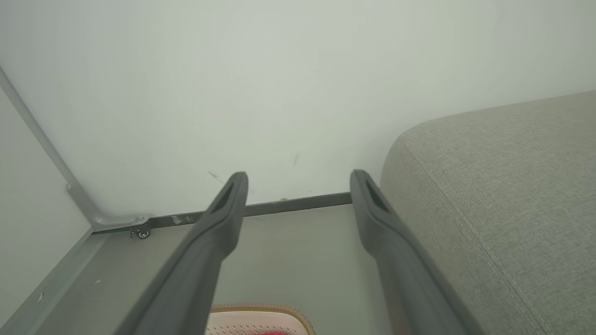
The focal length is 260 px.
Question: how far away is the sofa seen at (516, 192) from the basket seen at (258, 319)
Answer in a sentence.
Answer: The actual distance between the basket seen at (258, 319) and the sofa seen at (516, 192) is close to 17.5 inches.

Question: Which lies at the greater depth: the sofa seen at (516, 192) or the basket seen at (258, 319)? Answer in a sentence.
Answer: As for the sofa seen at (516, 192) and the basket seen at (258, 319), the farther away is the basket.

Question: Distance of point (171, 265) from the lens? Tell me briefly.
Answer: Point (171, 265) has a depth from the camera of 2.7 inches.

